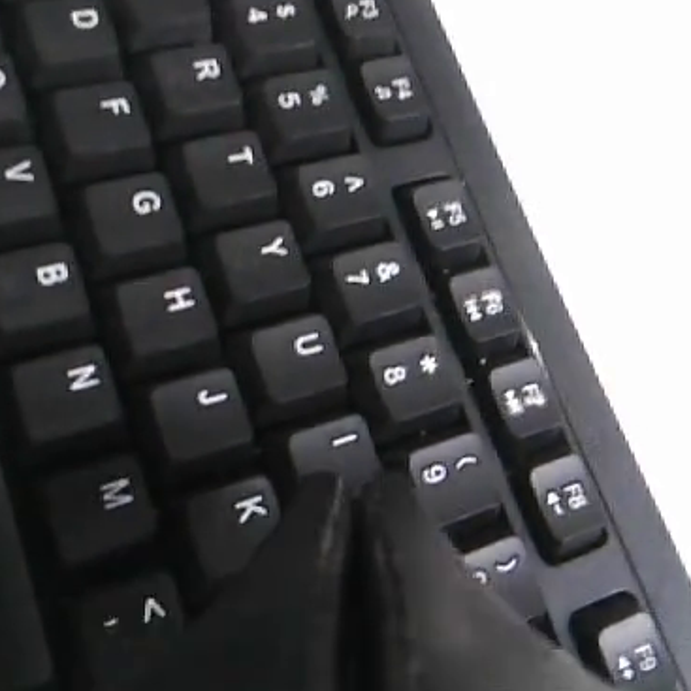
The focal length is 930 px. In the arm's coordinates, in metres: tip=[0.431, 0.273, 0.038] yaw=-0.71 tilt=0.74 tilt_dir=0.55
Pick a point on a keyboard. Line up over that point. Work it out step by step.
Keyboard: at (138, 234)
Where the gripper would land: (295, 602)
Error right in the picture: about -0.029 m
Error up in the picture: about 0.060 m
Picture right, in the arm's axes = (cos(yaw), sin(yaw)) = (cos(-0.71), sin(-0.71)) = (0.758, -0.652)
Picture up, in the arm's axes = (-sin(yaw), cos(yaw)) = (0.652, 0.758)
Move = error right * picture right + error up * picture up = -0.029 * (0.758, -0.652) + 0.060 * (0.652, 0.758) = (0.017, 0.064) m
New position = tip + move = (0.431, 0.273) + (0.017, 0.064) = (0.448, 0.337) m
Distance to move = sqrt(0.017^2 + 0.064^2) = 0.066 m
Already lined up (within 0.02 m)? 0.066 >= 0.02, so no
